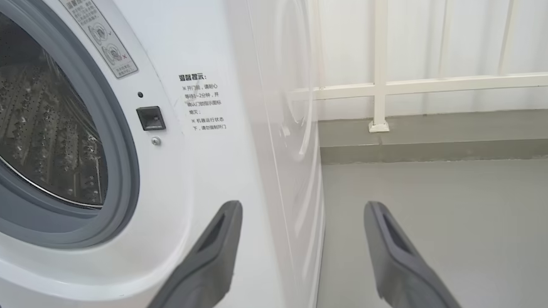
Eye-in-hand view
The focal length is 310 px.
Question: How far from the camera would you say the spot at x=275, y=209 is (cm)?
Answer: approx. 33.3 cm

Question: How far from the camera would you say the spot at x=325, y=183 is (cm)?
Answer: approx. 107.5 cm

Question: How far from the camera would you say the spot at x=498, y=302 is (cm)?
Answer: approx. 56.7 cm

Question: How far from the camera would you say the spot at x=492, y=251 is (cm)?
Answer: approx. 69.0 cm

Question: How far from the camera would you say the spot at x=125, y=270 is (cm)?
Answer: approx. 42.4 cm

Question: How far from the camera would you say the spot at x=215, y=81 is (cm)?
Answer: approx. 25.7 cm

